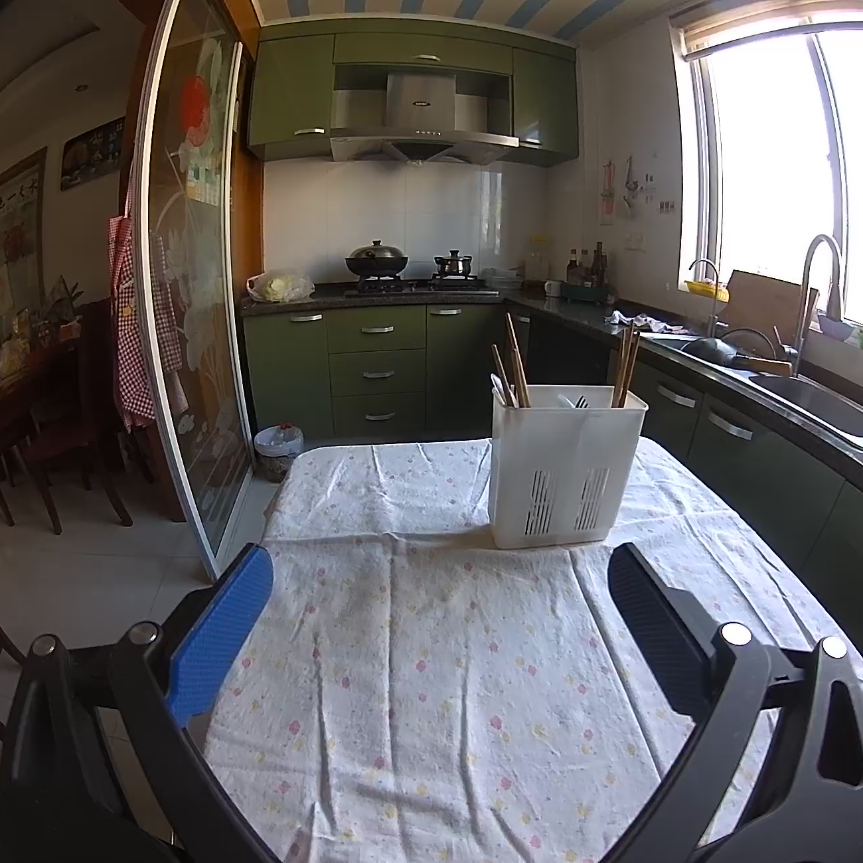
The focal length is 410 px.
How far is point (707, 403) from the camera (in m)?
0.777
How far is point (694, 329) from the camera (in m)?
1.306
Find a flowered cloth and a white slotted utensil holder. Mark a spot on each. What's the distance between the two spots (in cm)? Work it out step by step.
Flowered cloth: pixel (443, 664), depth ≈ 28.6 cm
White slotted utensil holder: pixel (565, 465), depth ≈ 37.0 cm
Difference in the image plane ≈ 19.1 cm
Depth difference = 37.0 - 28.6 = 8.4 cm
Straight-line distance = √(difference in the image plane² + depth difference²) = √(19.1² + 8.4²) = 20.9 cm
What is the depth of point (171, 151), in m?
0.825
